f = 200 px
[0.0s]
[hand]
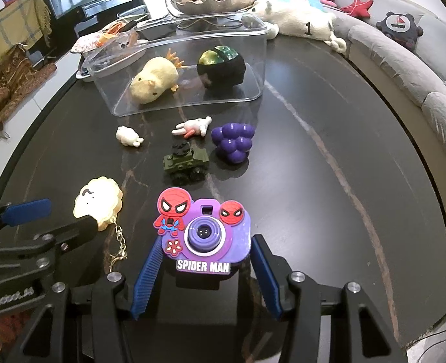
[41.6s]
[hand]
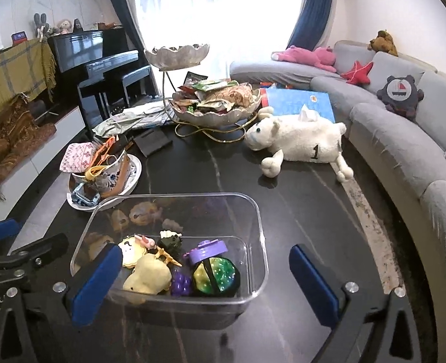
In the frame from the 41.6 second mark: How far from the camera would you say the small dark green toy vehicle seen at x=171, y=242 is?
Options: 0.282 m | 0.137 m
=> 0.282 m
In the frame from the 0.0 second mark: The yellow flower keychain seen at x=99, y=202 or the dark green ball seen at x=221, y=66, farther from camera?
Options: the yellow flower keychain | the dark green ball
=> the dark green ball
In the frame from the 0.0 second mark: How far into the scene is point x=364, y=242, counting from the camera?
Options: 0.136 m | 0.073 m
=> 0.136 m
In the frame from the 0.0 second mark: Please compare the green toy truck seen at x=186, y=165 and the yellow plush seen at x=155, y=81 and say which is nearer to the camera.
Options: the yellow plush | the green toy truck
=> the green toy truck
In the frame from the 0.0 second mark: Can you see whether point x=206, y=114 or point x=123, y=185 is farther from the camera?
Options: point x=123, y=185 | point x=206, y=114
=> point x=206, y=114
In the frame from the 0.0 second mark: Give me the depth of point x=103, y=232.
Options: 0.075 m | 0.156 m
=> 0.156 m
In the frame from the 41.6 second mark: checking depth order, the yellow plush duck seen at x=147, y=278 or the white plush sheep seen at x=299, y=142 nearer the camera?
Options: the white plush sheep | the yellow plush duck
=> the yellow plush duck
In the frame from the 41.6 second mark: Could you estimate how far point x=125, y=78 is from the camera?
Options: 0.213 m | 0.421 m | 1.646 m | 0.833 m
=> 1.646 m
